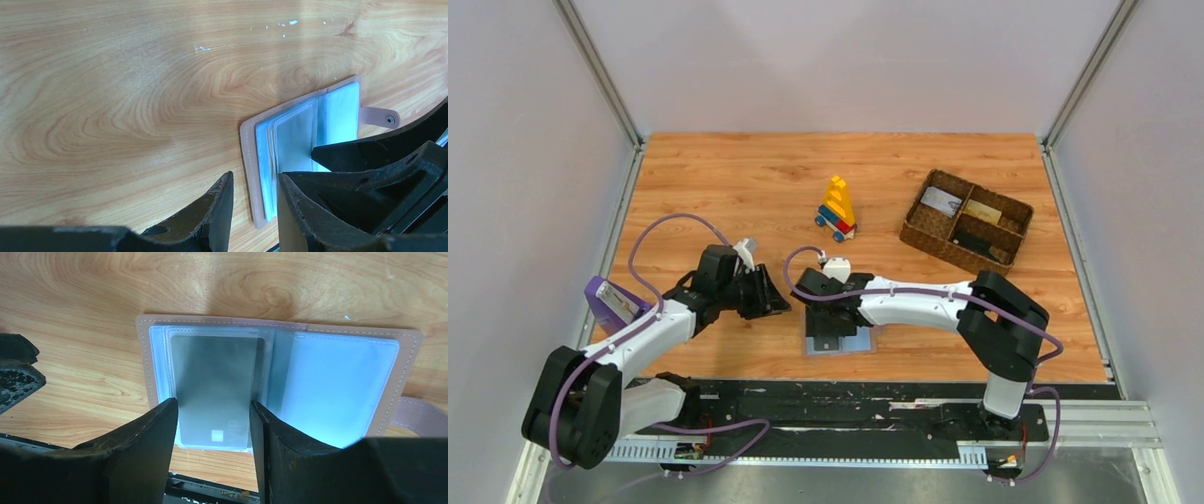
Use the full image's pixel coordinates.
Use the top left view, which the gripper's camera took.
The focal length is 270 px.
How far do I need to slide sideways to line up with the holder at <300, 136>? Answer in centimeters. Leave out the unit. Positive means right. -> 3.8
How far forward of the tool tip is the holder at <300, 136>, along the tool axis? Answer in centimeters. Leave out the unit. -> 7.5
